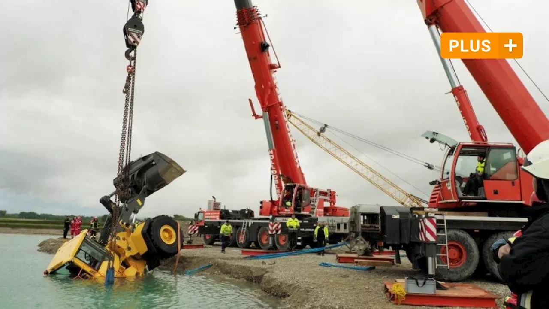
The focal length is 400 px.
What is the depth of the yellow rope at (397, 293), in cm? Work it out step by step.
Endpoints: (393, 283), (403, 300)
True size ≈ 32.4 cm
Apparent size = √((403 − 393)² + (300 − 283)²) = 20 px
Depth = focal length × true size / apparent size = 400 × 32.4 / 20 = 648.0 cm
